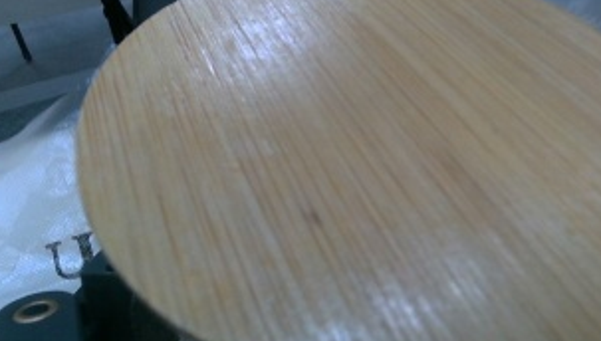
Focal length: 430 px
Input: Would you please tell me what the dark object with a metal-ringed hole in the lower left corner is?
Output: It appears to be a dark mechanical part, possibly a piece of the gripper, though I can't be certain.
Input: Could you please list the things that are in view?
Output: A rounded wooden board or tabletop, a whitish sheet-like item with dark lettering, a dark part with a metal-ringed hole, and some dark leg-like shapes in the background.
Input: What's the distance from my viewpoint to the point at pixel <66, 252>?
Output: Approx. 0.6 feet.
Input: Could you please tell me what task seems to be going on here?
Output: Unclear, perhaps viewing a wooden surface
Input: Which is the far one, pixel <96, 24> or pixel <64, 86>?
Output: Pixel <96, 24>.
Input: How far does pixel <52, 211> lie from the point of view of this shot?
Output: Approx. 0.6 feet.
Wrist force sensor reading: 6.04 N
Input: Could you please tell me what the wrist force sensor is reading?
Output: The wrist force sensor is reading 6.04 N.
